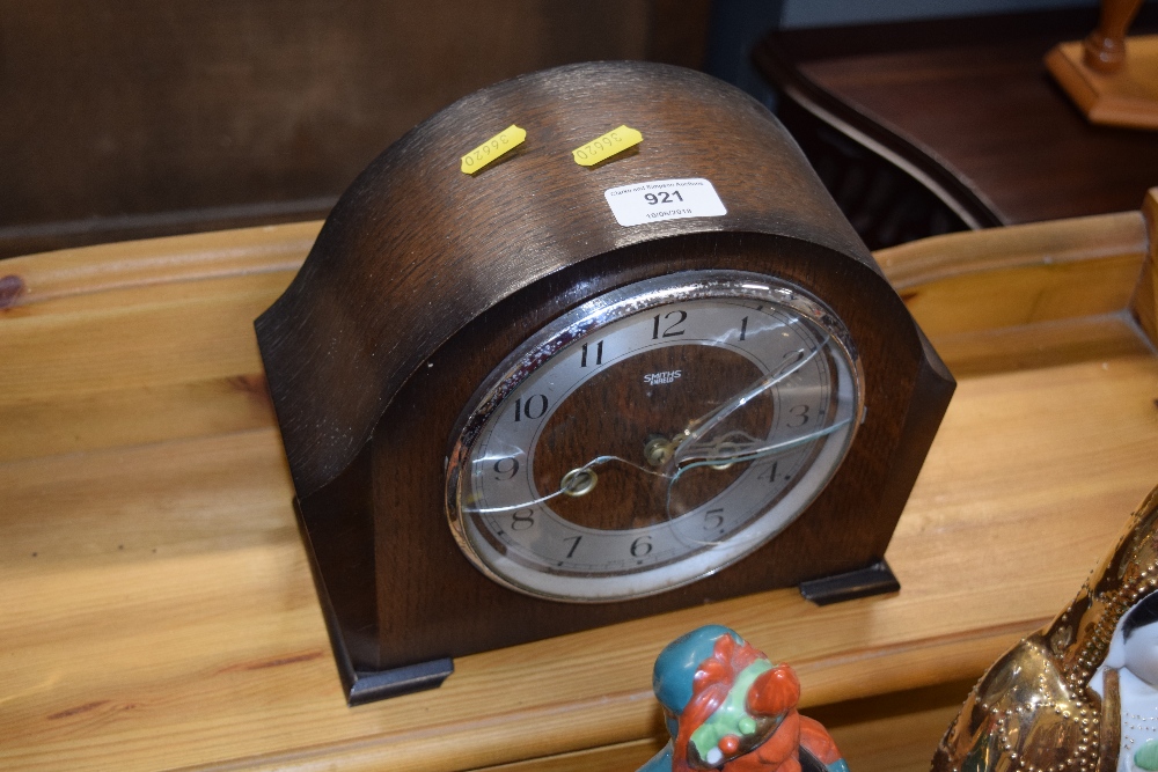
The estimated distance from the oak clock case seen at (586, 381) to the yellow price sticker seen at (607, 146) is 8.7 centimeters.
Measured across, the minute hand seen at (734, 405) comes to 0.5 centimeters.
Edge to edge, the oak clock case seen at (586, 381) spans 23.8 centimeters.
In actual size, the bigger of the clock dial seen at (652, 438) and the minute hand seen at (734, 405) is the clock dial.
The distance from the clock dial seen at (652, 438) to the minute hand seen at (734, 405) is 3.4 centimeters.
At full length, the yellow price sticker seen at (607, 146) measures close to 2.6 centimeters.
